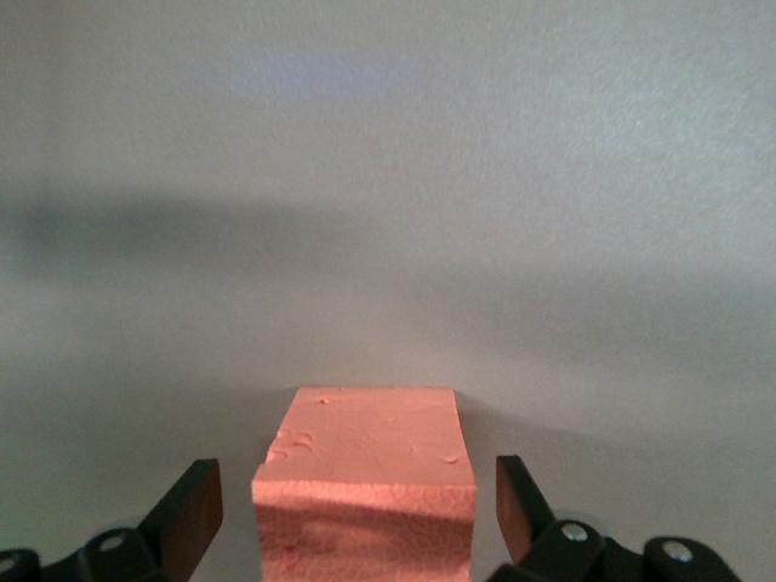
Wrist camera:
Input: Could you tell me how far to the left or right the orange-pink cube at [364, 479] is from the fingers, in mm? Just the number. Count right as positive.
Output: 3
